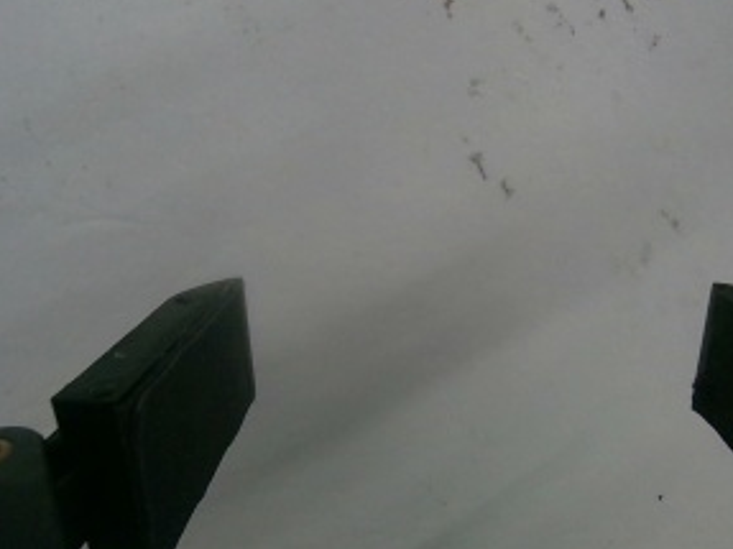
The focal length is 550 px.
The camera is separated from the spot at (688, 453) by 0.153 m.
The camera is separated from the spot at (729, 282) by 0.155 m.
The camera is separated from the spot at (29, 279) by 0.130 m.
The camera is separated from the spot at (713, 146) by 0.155 m.
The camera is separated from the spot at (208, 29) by 0.136 m.
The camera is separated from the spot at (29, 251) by 0.131 m.
